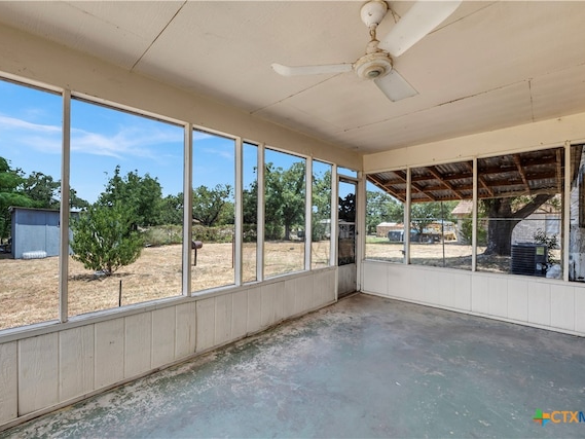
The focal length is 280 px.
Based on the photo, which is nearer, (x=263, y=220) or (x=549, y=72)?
(x=549, y=72)

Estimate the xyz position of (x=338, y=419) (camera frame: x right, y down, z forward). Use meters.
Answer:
(0.31, 1.35, 1.91)

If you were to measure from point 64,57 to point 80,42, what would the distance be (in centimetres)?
18

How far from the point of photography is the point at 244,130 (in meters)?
3.28

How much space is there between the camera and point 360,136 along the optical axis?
4.16 meters

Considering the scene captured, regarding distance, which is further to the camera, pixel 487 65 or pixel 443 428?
pixel 487 65

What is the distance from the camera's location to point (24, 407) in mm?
1881

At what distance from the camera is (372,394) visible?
2.19 meters

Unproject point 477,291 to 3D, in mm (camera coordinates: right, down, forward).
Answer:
(2646, 1031, 4072)

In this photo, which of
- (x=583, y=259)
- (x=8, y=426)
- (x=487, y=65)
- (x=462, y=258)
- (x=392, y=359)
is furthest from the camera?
(x=462, y=258)

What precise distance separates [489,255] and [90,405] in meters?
4.76

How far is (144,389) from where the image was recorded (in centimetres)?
224

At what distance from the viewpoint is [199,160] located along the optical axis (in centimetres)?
291

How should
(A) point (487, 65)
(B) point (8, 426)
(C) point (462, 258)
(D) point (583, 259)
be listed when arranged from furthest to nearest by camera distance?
(C) point (462, 258), (D) point (583, 259), (A) point (487, 65), (B) point (8, 426)

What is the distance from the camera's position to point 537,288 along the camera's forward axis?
3.62 meters

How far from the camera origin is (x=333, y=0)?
162cm

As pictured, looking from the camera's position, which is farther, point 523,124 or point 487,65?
point 523,124

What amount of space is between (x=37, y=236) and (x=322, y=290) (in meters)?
3.43

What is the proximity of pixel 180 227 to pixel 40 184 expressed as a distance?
42.6 inches

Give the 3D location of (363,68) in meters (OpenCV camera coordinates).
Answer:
(0.44, -0.94, 1.76)

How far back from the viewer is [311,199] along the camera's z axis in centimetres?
431

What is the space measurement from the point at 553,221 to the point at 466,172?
3.99ft

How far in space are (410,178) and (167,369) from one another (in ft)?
14.4
